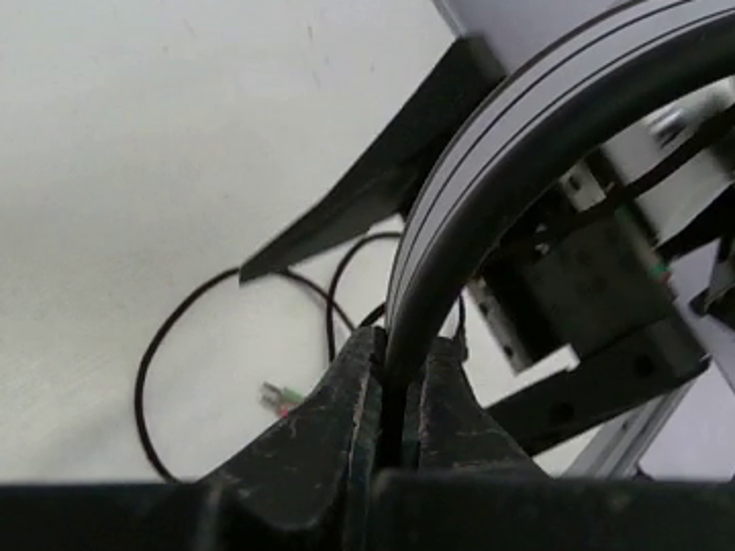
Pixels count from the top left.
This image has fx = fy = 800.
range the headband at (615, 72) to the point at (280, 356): 436mm.
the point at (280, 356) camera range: 523mm.
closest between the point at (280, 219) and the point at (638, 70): The point at (638, 70).
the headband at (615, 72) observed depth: 102mm.
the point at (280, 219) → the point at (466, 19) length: 375mm.
